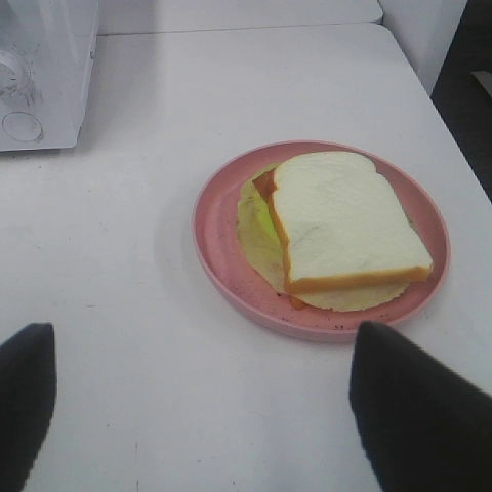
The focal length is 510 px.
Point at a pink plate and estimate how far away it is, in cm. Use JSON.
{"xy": [227, 267], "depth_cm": 43.3}
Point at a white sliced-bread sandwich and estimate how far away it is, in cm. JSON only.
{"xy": [346, 236], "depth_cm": 39.8}
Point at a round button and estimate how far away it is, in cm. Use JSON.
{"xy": [22, 125], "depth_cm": 49.2}
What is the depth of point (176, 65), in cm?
64.3
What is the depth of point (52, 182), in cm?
51.1
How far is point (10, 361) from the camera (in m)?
0.095
